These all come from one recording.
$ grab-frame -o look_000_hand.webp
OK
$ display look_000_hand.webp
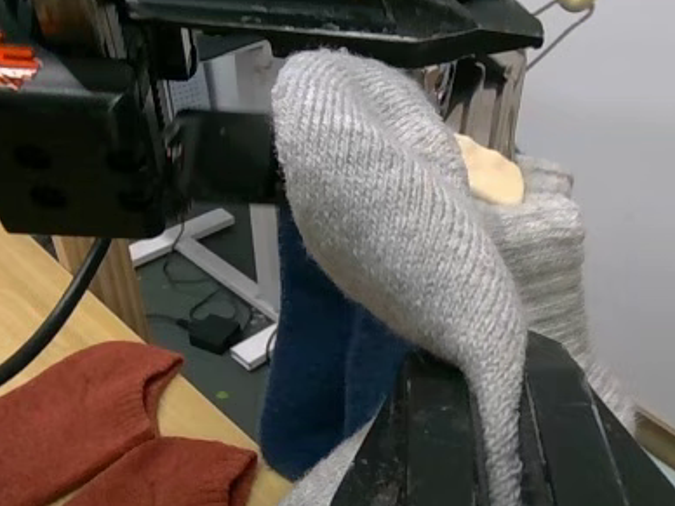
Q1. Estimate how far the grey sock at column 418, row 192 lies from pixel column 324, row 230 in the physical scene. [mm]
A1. 12 mm

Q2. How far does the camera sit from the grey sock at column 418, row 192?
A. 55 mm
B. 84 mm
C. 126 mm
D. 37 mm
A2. B. 84 mm

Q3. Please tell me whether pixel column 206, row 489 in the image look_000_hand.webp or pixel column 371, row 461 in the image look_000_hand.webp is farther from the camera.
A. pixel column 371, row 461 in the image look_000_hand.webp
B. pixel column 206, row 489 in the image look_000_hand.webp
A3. B. pixel column 206, row 489 in the image look_000_hand.webp

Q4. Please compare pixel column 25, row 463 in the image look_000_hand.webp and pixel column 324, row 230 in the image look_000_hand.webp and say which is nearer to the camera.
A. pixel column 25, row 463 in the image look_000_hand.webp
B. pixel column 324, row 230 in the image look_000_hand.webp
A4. B. pixel column 324, row 230 in the image look_000_hand.webp

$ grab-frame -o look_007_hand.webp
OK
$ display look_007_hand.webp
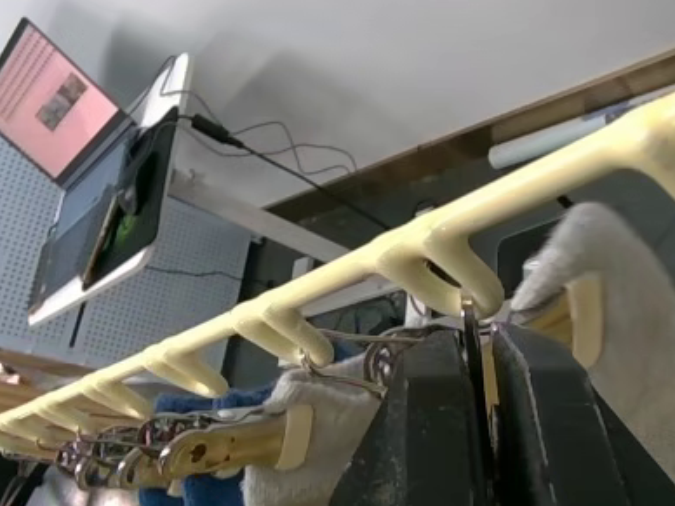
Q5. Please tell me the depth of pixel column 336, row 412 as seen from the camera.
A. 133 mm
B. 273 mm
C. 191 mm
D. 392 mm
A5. A. 133 mm

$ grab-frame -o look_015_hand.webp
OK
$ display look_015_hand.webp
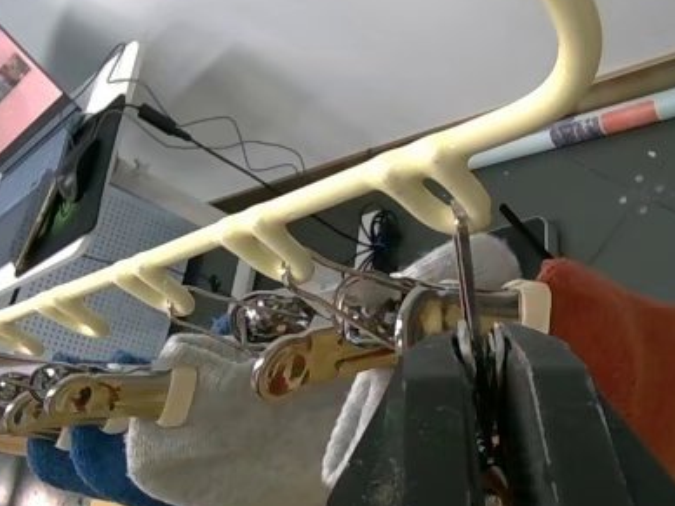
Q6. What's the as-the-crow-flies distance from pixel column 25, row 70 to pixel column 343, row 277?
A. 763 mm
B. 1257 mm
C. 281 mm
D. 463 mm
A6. B. 1257 mm

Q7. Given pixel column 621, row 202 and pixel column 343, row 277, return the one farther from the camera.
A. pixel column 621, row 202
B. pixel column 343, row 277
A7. A. pixel column 621, row 202

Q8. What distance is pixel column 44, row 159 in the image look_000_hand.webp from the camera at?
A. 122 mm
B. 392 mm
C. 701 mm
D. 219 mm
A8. A. 122 mm

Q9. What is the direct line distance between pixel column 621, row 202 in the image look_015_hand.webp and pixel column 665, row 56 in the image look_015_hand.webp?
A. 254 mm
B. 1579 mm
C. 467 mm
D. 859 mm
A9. A. 254 mm

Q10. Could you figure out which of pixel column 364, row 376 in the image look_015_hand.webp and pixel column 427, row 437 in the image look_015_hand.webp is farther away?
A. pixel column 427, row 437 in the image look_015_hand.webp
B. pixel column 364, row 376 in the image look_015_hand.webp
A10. B. pixel column 364, row 376 in the image look_015_hand.webp

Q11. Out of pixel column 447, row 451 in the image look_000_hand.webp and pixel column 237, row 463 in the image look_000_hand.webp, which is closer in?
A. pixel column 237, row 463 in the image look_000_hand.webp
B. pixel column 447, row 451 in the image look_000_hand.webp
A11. B. pixel column 447, row 451 in the image look_000_hand.webp

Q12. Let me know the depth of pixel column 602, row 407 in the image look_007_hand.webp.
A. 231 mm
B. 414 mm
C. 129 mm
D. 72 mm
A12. D. 72 mm

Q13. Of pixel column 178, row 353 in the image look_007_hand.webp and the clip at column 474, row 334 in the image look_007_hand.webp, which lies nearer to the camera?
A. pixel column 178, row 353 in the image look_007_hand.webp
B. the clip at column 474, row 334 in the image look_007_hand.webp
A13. B. the clip at column 474, row 334 in the image look_007_hand.webp

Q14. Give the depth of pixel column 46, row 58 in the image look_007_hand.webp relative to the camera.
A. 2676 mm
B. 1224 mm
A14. B. 1224 mm

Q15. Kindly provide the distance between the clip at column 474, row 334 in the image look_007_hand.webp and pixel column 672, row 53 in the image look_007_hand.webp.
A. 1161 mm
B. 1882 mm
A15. A. 1161 mm

